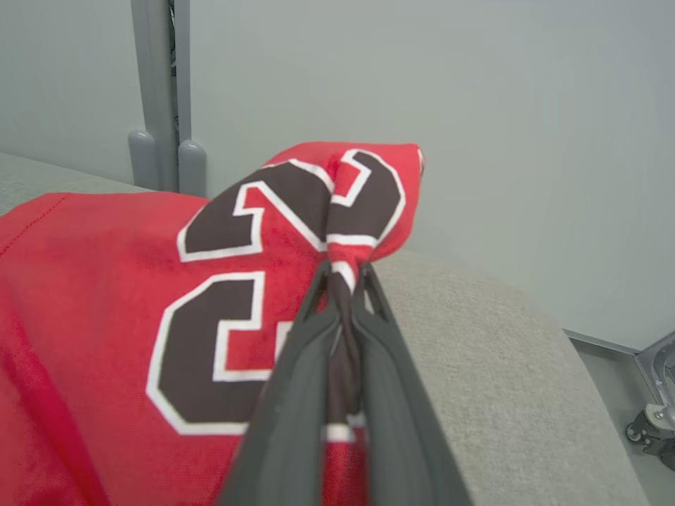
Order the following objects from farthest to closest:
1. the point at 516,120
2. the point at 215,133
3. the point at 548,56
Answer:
the point at 215,133 > the point at 516,120 > the point at 548,56

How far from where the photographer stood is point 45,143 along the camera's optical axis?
0.520 metres

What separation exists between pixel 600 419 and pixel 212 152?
1.737ft

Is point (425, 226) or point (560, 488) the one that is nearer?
point (560, 488)

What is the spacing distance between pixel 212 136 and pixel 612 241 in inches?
25.44

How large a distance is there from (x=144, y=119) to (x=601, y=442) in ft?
1.943

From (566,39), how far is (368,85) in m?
0.223

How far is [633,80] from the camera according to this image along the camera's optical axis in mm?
375

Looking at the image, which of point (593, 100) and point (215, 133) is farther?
point (215, 133)

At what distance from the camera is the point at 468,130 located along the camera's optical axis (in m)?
0.442

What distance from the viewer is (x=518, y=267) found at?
1.985ft

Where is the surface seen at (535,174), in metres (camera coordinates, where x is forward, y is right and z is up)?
(0.474, 0.280, 0.112)

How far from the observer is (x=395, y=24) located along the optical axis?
0.369 m

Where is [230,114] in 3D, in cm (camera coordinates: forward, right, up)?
(46.7, -14.5, 18.9)

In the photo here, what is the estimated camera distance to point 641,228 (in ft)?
1.694

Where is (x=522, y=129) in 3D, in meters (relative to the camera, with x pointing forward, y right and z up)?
(0.432, 0.238, 0.160)

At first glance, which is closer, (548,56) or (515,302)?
(515,302)

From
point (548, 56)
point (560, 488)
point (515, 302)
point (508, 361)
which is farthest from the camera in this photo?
point (548, 56)

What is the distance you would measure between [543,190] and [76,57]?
2.140 feet

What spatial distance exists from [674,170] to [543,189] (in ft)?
0.566

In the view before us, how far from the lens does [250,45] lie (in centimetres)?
40.2

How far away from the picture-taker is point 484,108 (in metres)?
0.420

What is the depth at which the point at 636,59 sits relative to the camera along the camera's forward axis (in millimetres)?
359
